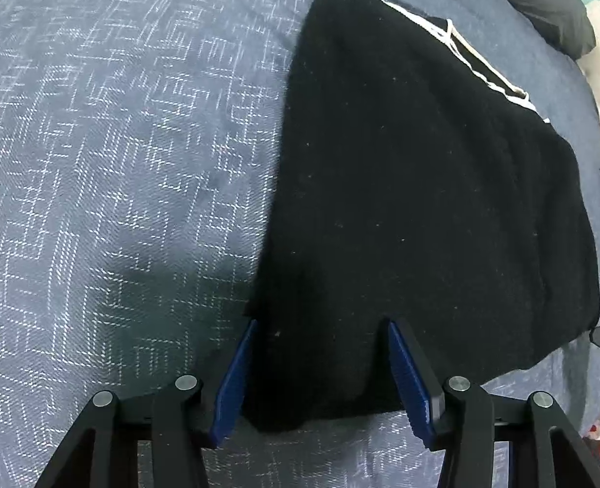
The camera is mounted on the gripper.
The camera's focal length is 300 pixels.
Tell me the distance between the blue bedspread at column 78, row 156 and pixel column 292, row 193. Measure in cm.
10.0

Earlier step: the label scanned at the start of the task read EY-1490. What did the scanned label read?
EY-1490

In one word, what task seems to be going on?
Folding

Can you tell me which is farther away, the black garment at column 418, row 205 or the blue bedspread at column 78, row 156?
black garment

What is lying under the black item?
A blue patterned cloth

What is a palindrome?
A palindrome is a word or phrase that reads the same forwards and backwards.

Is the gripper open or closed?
It is open

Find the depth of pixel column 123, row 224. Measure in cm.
10.4

